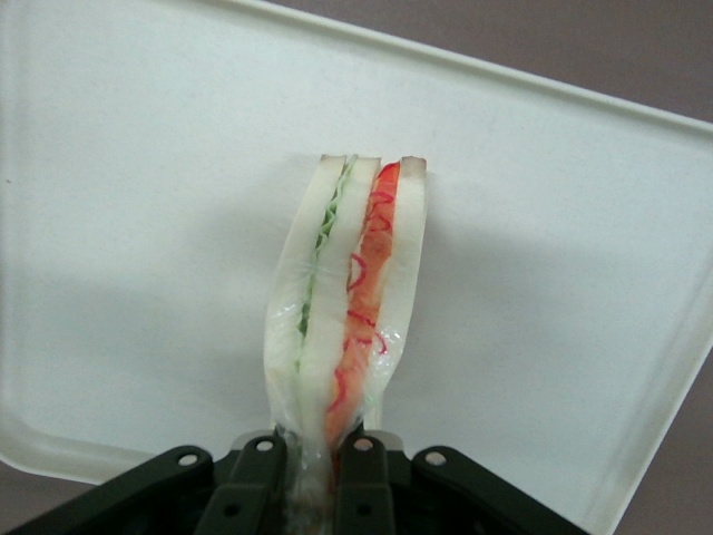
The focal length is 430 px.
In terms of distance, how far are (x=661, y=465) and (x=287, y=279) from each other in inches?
10.32

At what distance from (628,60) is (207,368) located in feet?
0.86

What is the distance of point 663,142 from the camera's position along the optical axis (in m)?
0.21

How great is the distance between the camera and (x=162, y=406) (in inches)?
9.74

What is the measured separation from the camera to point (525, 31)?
0.19 metres

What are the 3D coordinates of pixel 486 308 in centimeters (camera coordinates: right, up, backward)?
(6.8, -1.9, -23.1)

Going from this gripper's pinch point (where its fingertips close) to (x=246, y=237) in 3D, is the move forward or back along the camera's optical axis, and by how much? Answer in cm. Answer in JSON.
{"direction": "forward", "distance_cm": 5.6}

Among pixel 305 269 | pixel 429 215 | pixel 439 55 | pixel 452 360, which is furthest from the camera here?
pixel 452 360

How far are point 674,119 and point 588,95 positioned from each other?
0.143ft

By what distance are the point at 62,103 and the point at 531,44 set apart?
218mm

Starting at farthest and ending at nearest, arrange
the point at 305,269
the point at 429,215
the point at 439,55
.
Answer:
the point at 429,215
the point at 439,55
the point at 305,269

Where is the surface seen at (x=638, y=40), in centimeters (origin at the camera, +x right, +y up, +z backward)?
(12.7, 10.6, -19.5)

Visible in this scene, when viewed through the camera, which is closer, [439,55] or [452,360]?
[439,55]

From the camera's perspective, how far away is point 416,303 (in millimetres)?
230

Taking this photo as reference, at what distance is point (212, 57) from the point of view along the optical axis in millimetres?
195

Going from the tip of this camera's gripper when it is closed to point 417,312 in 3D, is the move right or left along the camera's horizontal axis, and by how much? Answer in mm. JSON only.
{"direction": "right", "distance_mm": 43}

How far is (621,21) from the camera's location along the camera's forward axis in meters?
0.19

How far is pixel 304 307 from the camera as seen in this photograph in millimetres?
152

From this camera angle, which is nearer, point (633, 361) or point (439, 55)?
point (439, 55)

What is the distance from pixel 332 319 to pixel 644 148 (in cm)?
17.6

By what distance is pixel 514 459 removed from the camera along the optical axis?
260 mm

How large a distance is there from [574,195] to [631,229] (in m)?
0.04

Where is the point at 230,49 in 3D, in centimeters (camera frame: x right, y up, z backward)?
(-5.9, 10.1, -19.4)

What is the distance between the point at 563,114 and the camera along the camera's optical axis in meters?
0.20

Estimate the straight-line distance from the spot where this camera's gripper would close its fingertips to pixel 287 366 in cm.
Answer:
3.2

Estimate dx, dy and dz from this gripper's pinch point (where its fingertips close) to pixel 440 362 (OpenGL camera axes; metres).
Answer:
(0.057, 0.003, -0.077)

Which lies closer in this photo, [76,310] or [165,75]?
[165,75]
